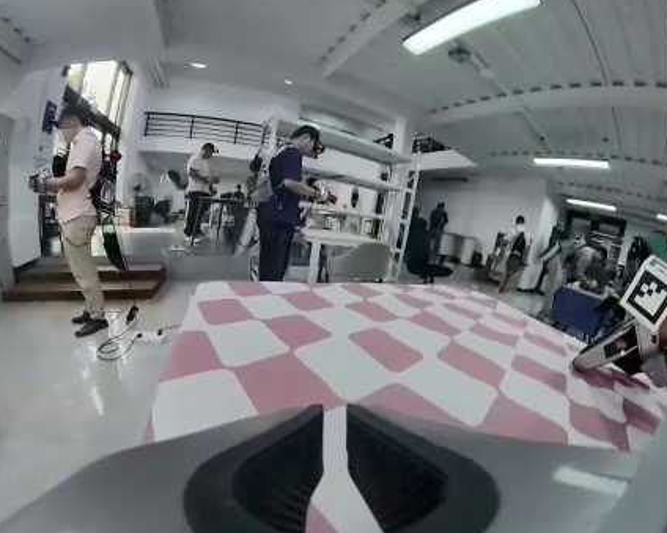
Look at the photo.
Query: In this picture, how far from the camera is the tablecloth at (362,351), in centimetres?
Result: 26.2 centimetres.
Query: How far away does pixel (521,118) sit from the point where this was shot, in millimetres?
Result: 2636 millimetres.
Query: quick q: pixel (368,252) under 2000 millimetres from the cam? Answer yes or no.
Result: Yes.
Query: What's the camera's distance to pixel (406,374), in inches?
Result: 8.8 inches.
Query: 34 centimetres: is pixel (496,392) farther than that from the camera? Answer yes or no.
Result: No.
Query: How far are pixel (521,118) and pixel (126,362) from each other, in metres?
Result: 5.038 metres.
